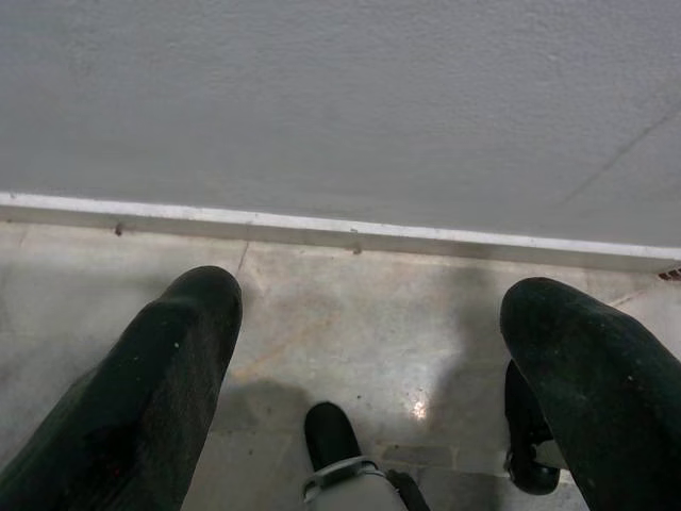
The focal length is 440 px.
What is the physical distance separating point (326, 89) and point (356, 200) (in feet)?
0.702

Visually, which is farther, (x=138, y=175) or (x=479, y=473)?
(x=479, y=473)

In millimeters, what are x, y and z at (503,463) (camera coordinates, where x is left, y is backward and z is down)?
(-234, -616, 306)

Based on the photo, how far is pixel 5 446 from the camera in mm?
605

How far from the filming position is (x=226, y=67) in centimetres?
28.9

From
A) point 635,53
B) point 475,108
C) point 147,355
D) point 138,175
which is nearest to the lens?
point 147,355

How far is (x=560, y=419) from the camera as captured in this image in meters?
0.081

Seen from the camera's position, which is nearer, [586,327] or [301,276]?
[586,327]

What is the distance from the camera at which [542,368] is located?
0.087m

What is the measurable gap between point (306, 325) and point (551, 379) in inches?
22.98

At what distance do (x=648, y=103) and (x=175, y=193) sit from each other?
480mm

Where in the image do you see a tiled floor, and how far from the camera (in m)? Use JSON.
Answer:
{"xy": [351, 320], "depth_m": 0.656}

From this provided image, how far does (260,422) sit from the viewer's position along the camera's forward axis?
24.38 inches

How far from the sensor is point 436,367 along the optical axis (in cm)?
64.5

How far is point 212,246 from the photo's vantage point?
0.673m

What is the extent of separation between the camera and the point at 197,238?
0.673 m

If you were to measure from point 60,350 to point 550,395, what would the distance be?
730 millimetres

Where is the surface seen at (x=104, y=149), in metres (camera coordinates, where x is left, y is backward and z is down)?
(0.235, -0.425, -0.102)
